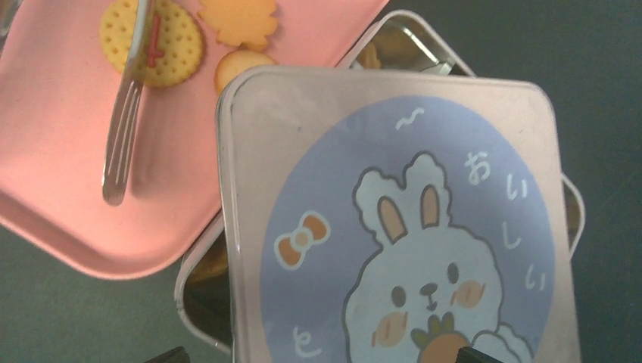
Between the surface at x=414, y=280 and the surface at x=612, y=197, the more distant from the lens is the surface at x=612, y=197.
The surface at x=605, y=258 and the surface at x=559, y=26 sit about 216 mm from each other.
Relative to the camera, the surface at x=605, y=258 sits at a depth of 299 mm.
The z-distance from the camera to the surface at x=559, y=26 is 294 mm.
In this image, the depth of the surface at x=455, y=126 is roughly 160 mm.
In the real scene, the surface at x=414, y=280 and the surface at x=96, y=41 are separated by 193 mm, point to point.
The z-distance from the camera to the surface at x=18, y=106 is 150 mm.
